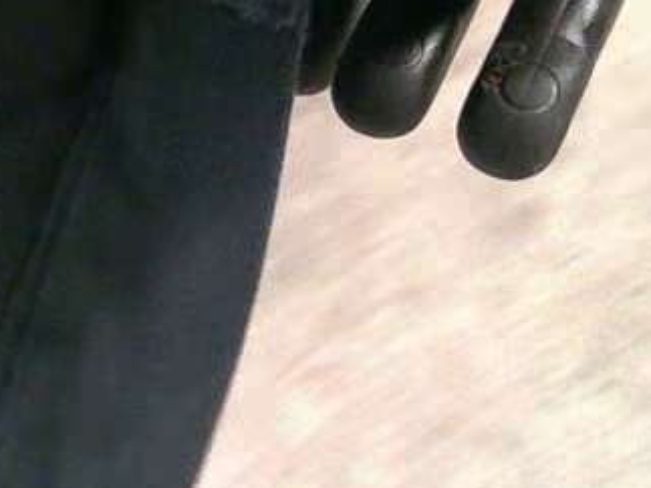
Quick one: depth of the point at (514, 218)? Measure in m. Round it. 0.62
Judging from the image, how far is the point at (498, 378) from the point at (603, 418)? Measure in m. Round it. 0.08
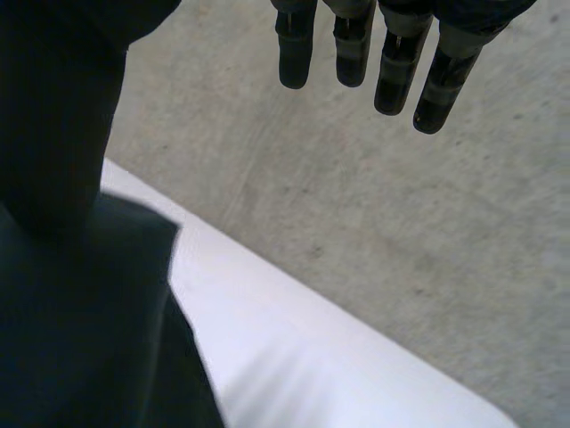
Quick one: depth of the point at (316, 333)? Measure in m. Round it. 0.54
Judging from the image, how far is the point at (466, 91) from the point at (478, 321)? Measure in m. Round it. 0.40
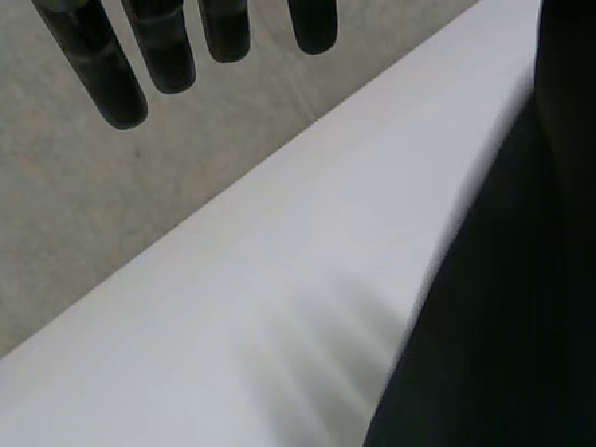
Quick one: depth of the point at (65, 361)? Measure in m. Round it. 0.55
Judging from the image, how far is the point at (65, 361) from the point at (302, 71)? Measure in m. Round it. 0.44
